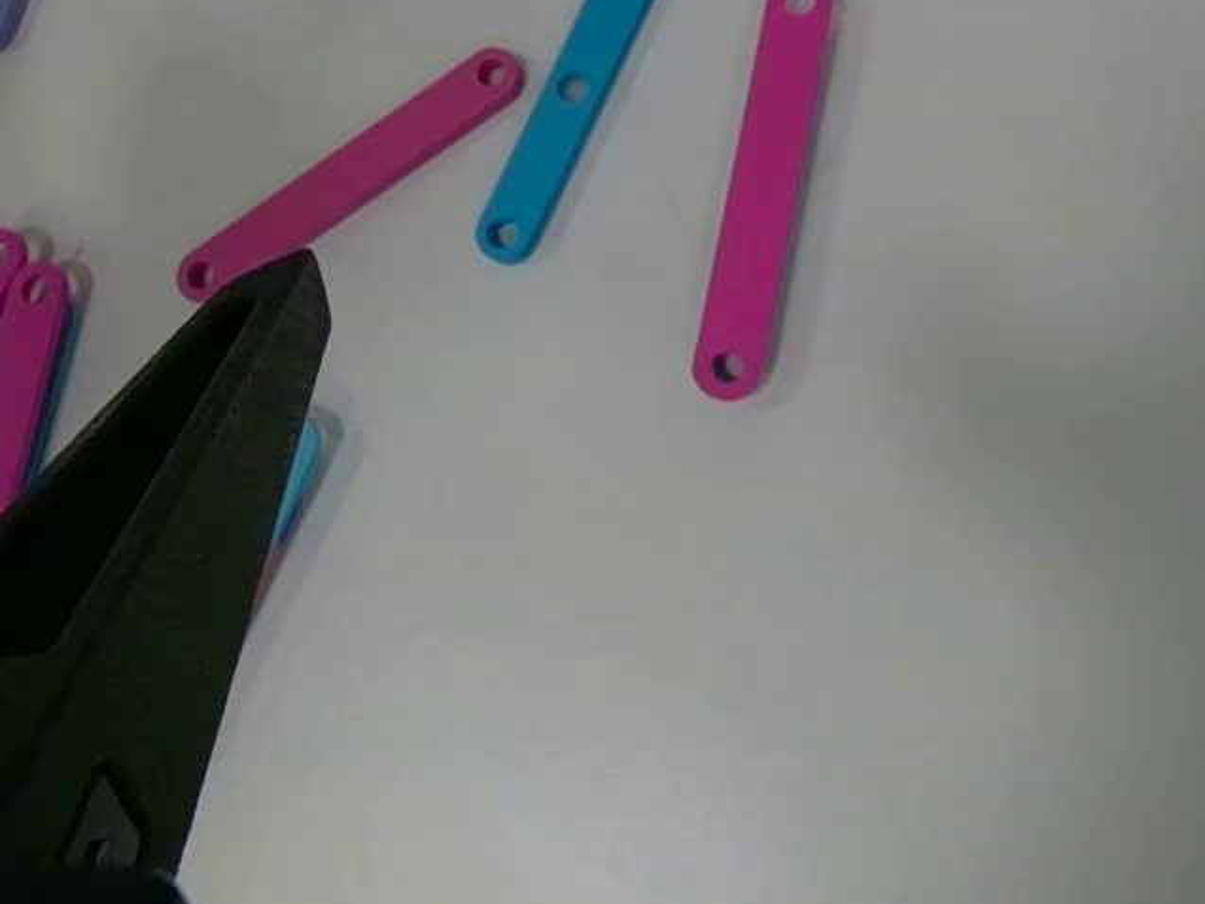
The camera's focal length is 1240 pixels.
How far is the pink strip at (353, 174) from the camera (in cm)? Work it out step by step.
Real size ≈ 13.2 cm
Edge pixels: (183, 294), (518, 60)
Apparent size = sqrt((518 - 183)^2 + (294 - 60)^2) = 409 px
Distance from the camera = focal length * real size / apparent size = 1240 * 13.2 / 409 = 40.0 cm
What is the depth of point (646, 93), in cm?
38.9
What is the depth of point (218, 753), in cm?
36.3
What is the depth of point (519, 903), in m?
0.34
